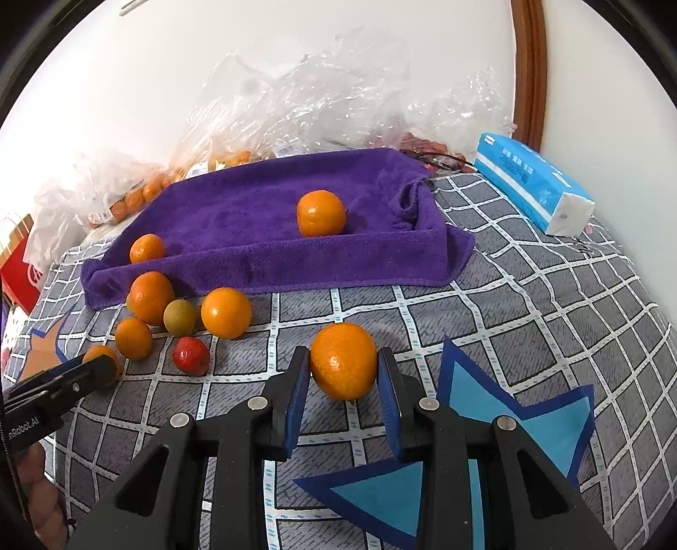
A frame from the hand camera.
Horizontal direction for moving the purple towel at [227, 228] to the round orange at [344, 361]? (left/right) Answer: right
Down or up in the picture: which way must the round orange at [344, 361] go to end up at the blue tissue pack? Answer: up
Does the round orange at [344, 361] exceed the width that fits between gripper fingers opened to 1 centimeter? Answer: yep
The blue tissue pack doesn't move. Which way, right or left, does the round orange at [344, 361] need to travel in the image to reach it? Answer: right
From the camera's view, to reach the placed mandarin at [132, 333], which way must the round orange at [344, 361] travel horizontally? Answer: left
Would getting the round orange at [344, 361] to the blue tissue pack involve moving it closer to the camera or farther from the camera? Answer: farther
